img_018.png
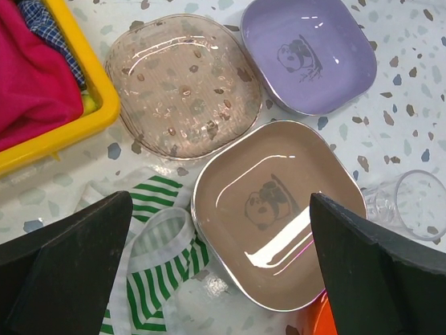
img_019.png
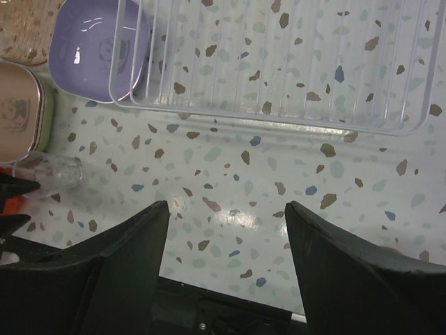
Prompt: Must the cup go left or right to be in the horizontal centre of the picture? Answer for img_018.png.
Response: Left.

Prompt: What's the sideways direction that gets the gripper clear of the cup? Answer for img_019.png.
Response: Right.

